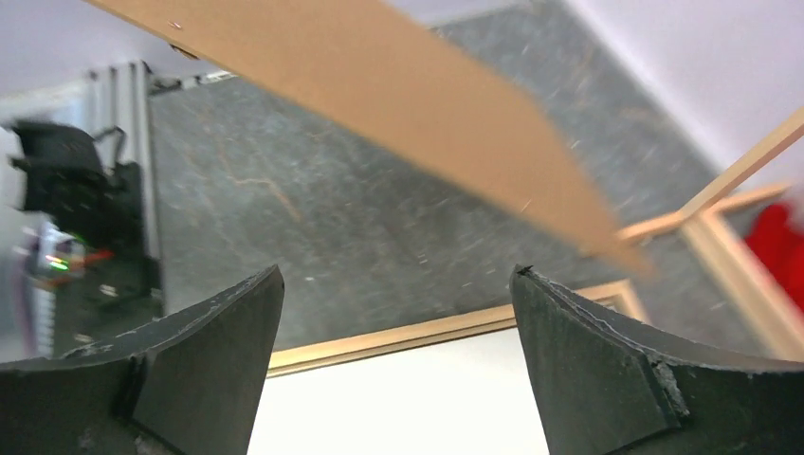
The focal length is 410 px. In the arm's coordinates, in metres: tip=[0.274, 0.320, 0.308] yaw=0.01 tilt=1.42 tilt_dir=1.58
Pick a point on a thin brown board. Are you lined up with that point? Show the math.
Thin brown board: at (484, 321)
Where the gripper would land if lowered straight down: (392, 397)
Error right in the picture ≈ 0.094 m
Error up in the picture ≈ 0.071 m
Picture right, in the arm's axes = (cos(yaw), sin(yaw)) = (cos(0.01), sin(0.01)) = (1.000, 0.010)
Picture up, in the arm's axes = (-sin(yaw), cos(yaw)) = (-0.010, 1.000)
Move = error right * picture right + error up * picture up = 0.094 * (1.000, 0.010) + 0.071 * (-0.010, 1.000) = (0.093, 0.072) m
Goal = tip + move = (0.274, 0.320) + (0.093, 0.072) = (0.367, 0.392) m
Length of the move = sqrt(0.093^2 + 0.072^2) = 0.118 m
Lined up (within 0.02 m)? 0.118 >= 0.02, so no
